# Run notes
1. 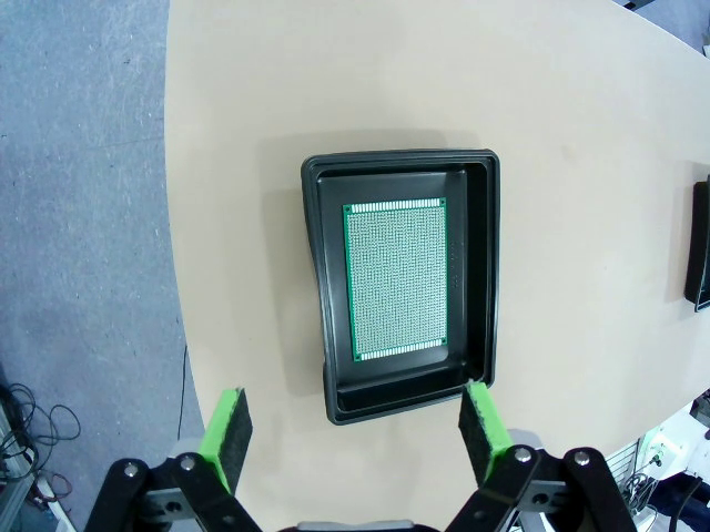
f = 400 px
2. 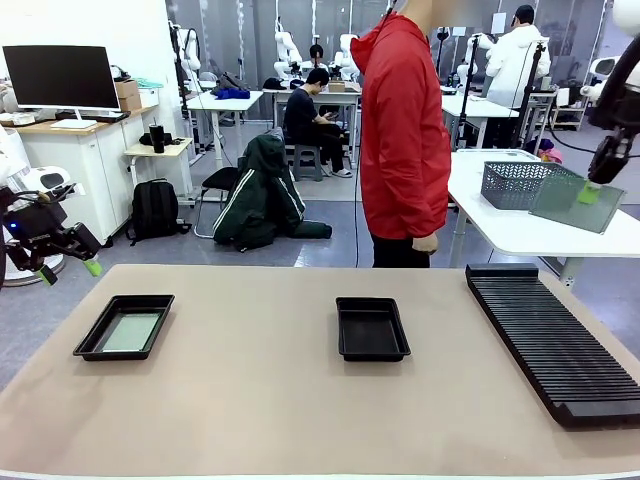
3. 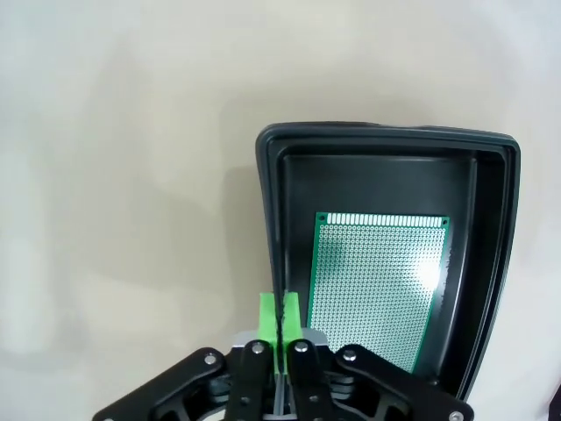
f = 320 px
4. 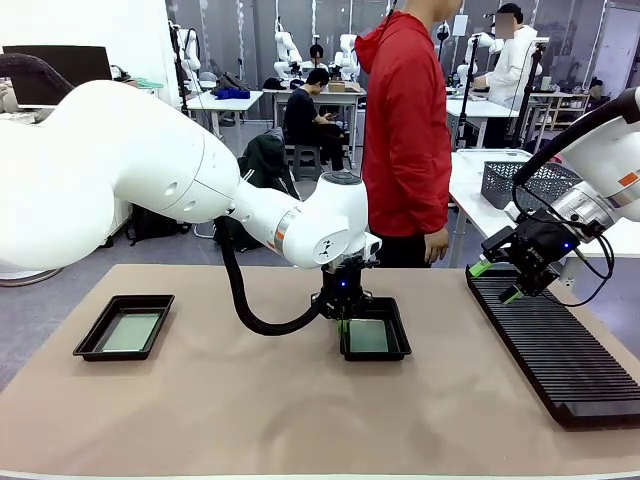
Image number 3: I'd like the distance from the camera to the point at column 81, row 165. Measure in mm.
149 millimetres
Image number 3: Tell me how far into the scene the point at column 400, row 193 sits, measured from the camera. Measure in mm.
163 millimetres
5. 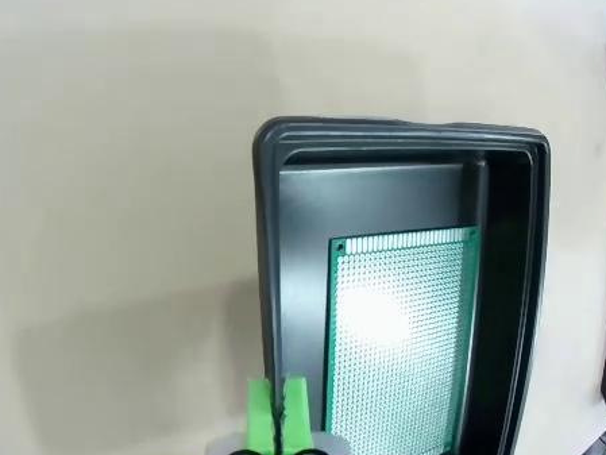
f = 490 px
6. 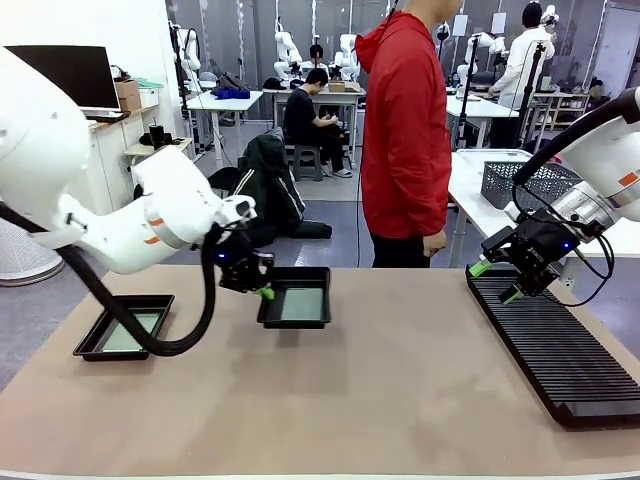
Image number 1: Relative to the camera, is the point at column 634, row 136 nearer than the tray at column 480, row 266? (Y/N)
N
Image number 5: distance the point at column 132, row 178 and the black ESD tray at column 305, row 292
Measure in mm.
104 millimetres
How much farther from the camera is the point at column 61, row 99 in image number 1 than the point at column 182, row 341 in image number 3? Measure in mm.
697 millimetres
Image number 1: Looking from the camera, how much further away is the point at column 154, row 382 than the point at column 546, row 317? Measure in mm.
790 millimetres
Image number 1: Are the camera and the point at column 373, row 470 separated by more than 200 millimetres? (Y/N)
Y
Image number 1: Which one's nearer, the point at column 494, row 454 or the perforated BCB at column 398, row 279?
The point at column 494, row 454
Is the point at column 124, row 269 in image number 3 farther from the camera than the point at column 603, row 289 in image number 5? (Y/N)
N
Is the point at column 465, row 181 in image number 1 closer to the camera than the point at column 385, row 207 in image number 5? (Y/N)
N
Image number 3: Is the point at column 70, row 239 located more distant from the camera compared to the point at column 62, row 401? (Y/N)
N
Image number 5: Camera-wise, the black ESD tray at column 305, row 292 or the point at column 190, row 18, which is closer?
The black ESD tray at column 305, row 292
